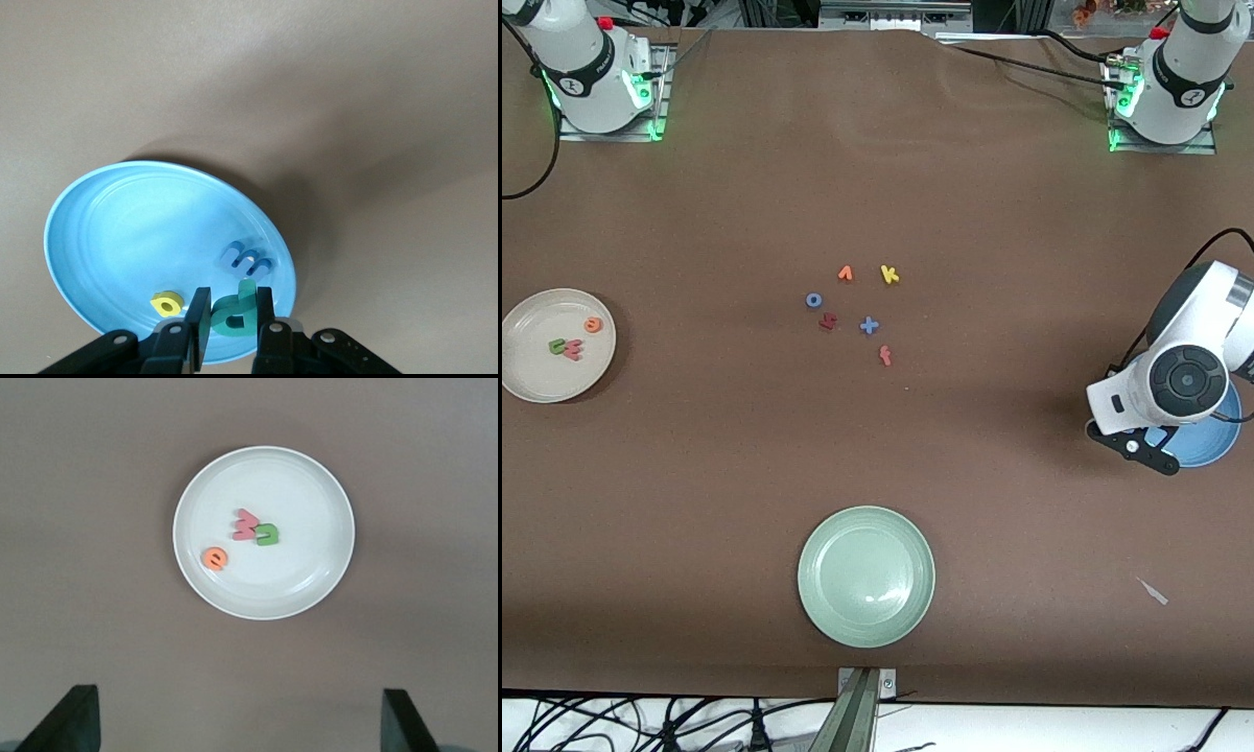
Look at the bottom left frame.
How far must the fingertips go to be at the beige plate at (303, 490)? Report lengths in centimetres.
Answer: Straight-line range from the fingertips to the beige plate at (303, 490): 38.2 cm.
